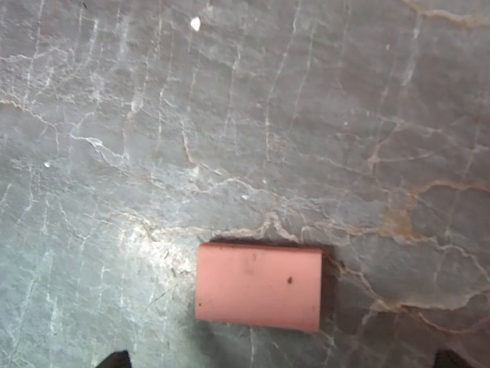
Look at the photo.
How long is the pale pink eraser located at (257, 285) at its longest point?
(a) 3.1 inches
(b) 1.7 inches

b

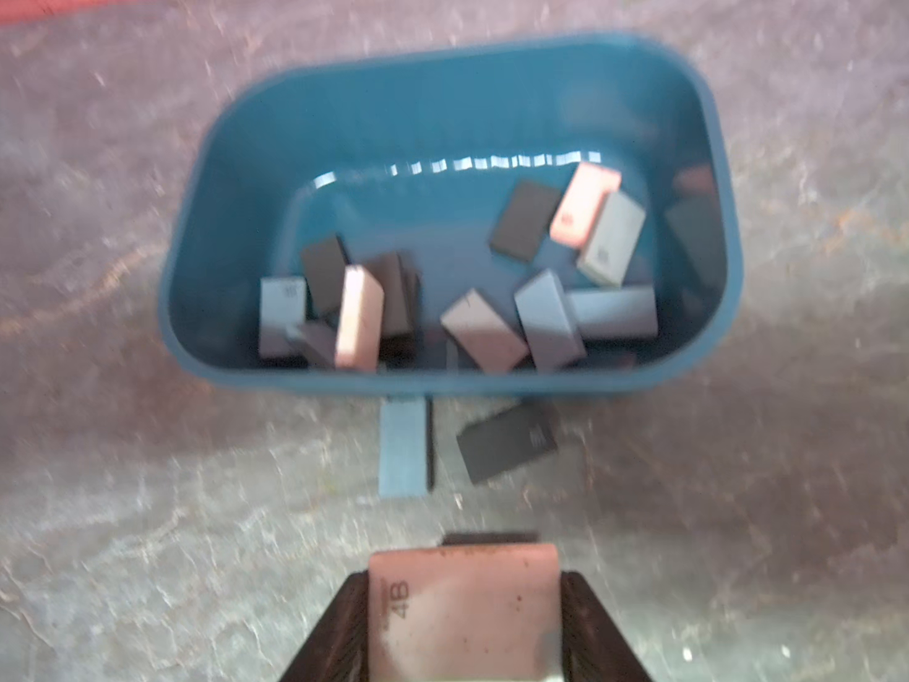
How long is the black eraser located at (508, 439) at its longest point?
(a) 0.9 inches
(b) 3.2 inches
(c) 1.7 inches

c

